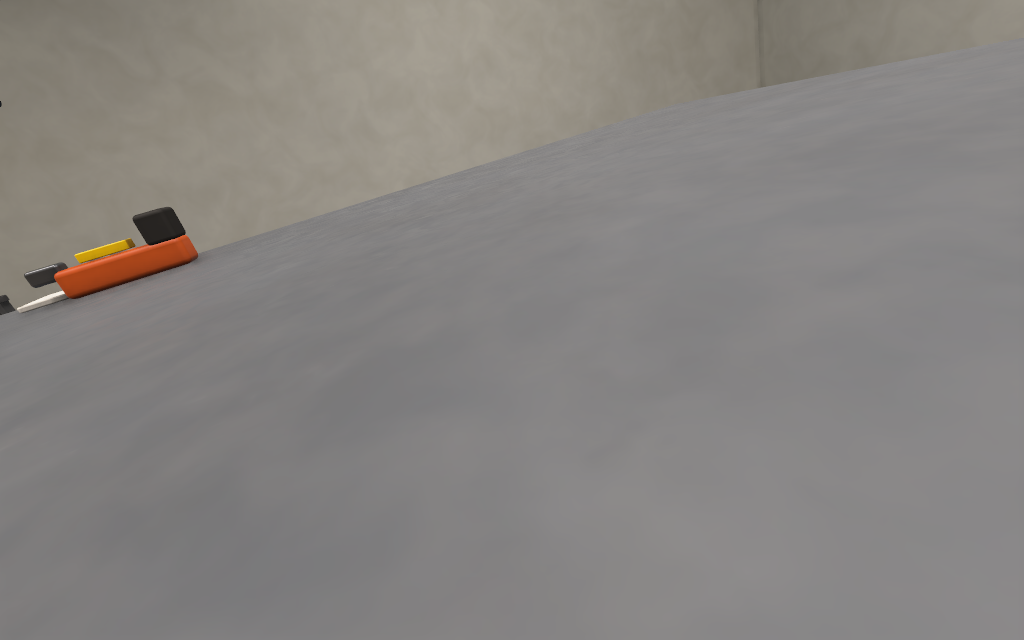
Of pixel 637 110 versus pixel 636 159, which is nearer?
pixel 636 159

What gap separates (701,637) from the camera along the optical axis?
0.225ft

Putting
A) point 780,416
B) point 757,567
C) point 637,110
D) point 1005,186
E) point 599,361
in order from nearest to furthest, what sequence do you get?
point 757,567 < point 780,416 < point 599,361 < point 1005,186 < point 637,110

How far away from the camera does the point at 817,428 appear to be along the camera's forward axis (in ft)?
0.32

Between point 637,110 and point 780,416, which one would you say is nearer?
point 780,416

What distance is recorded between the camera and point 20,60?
3.74 meters

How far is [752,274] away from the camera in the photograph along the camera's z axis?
174 millimetres

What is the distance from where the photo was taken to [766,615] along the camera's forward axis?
69mm

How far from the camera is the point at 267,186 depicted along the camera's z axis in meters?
4.57

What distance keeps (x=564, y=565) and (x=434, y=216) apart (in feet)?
1.59

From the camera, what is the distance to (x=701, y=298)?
0.17 meters

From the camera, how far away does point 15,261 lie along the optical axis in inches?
162.78

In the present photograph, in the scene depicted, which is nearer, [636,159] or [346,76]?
[636,159]

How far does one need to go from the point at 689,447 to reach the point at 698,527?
0.02m

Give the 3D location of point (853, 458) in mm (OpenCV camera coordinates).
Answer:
(68, 28, 89)

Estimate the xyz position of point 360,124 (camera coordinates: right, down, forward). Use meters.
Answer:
(-1.571, -2.028, 4.654)

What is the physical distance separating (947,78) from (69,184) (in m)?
5.84

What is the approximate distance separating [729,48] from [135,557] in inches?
280.91

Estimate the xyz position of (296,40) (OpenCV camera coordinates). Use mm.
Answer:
(-2051, -2660, 4270)

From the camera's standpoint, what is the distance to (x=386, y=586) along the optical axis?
9.1 cm

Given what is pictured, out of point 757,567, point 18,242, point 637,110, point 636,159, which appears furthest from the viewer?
point 637,110

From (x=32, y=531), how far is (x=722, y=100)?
1075 mm

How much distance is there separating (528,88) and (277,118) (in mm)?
2650
